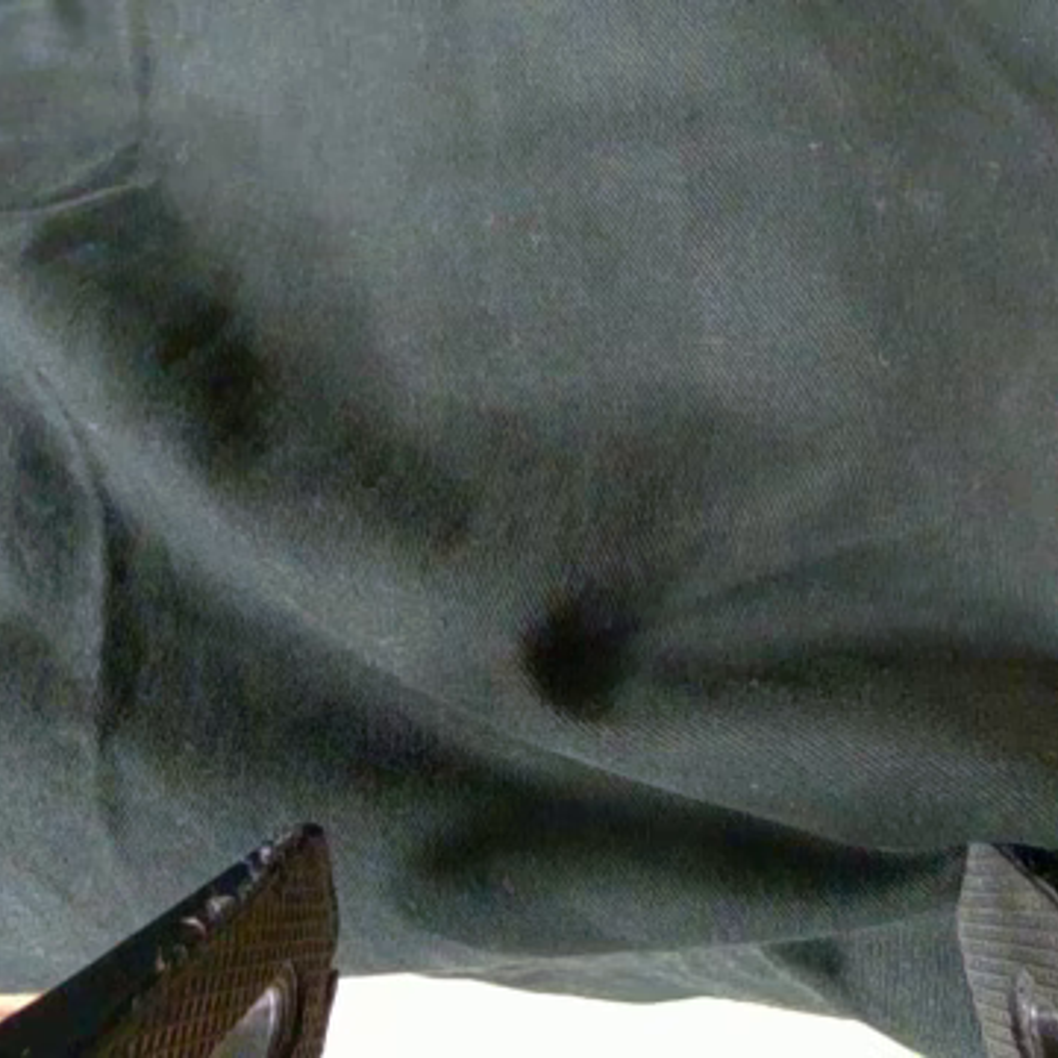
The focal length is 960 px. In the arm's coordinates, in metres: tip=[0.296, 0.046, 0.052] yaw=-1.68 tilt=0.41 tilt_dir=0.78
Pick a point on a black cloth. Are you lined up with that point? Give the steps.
Black cloth: at (415, 380)
Going straight down, the gripper lands at: (765, 724)
Gap right in the image ≈ -0.062 m
Gap up in the image ≈ 0.048 m
Image right, in the arm's axes = (cos(yaw), sin(yaw)) = (cos(-1.68), sin(-1.68)) = (-0.109, -0.994)
Image up, in the arm's axes = (-sin(yaw), cos(yaw)) = (0.994, -0.109)
Move = gap right · image right + gap up · image up = -0.062 · (-0.109, -0.994) + 0.048 · (0.994, -0.109) = (0.054, 0.056) m
New position = tip + move = (0.296, 0.046) + (0.054, 0.056) = (0.350, 0.102) m
Length of the move = √(0.054² + 0.056²) = 0.078 m
Lined up (within 0.02 m)? 0.078 ≥ 0.02, so no
